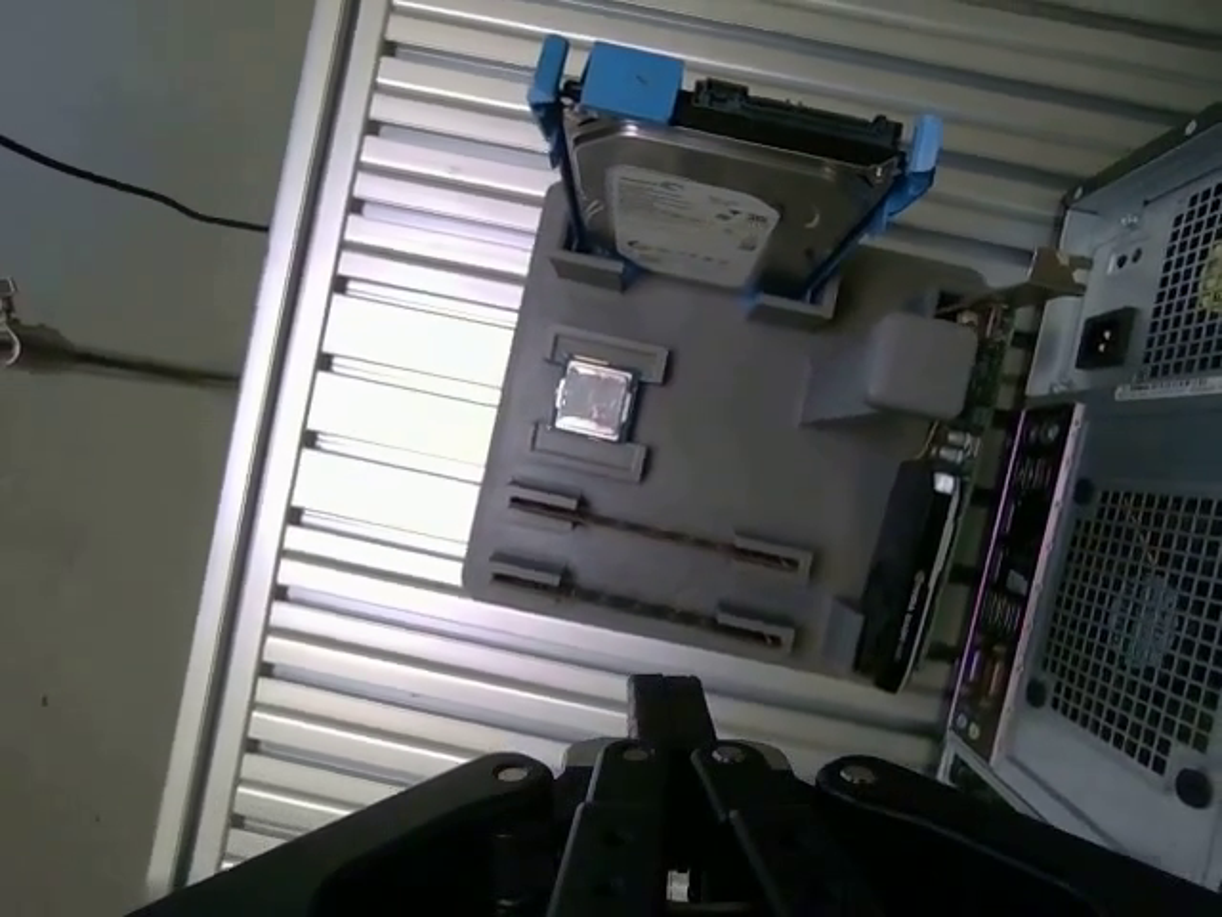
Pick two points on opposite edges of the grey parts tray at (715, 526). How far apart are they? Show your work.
Physical size ≈ 16.3 cm
Edges: (675, 640), (748, 308)
Size in pixels = √((748 − 675)² + (640 − 308)²) = 340 px
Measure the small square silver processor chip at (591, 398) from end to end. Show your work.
Physical size ≈ 3.6 cm
Edges: (556, 391), (631, 407)
Size in pixels = √((631 − 556)² + (407 − 391)²) = 77 px
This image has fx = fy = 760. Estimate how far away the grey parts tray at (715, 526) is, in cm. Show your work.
Depth = focal length × physical size ÷ size in pixels = 760 × 16.3 ÷ 340 = 36.4 cm
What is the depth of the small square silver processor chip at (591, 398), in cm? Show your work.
Depth = focal length × physical size ÷ size in pixels = 760 × 3.6 ÷ 77 = 35.5 cm
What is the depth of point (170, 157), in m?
1.221
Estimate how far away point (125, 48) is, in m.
1.220
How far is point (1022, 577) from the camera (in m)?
0.324
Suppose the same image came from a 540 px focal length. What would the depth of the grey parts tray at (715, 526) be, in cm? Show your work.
Depth = focal length × physical size ÷ size in pixels = 540 × 16.3 ÷ 340 = 25.9 cm
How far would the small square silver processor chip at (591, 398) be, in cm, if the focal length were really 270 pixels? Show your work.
Depth = focal length × physical size ÷ size in pixels = 270 × 3.6 ÷ 77 = 12.6 cm
